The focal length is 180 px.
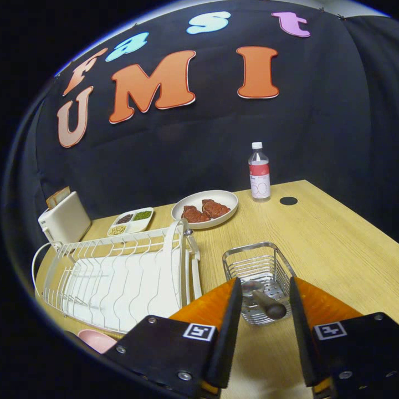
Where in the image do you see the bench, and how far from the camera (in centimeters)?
(346, 249), 22.7 centimeters

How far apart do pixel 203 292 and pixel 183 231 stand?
0.122 metres

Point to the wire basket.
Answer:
(259, 266)

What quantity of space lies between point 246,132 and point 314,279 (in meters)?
0.582

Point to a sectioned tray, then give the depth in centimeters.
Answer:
[130,221], 55.0 centimeters

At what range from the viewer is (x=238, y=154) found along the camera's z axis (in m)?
0.644

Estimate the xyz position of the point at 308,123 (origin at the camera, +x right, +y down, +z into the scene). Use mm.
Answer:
(393, -357, 558)

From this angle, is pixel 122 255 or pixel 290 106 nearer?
pixel 122 255

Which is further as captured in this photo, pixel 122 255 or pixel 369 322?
pixel 122 255

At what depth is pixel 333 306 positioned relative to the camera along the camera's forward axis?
0.213ft

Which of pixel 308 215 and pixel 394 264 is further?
pixel 308 215

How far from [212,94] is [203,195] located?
41.4 centimetres

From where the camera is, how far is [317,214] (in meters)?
0.369

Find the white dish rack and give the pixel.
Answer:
(119, 275)

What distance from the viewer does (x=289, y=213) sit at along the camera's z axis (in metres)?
0.410

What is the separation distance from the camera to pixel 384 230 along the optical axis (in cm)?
49.7

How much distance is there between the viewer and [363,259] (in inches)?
7.44

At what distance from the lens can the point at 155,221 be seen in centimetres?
55.4

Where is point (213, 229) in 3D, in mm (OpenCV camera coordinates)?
(32, 83, 435)

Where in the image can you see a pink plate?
(96, 340)

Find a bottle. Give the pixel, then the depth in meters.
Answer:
(259, 172), 0.471 meters

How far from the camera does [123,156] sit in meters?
0.675

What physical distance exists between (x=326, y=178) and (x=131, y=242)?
0.777m
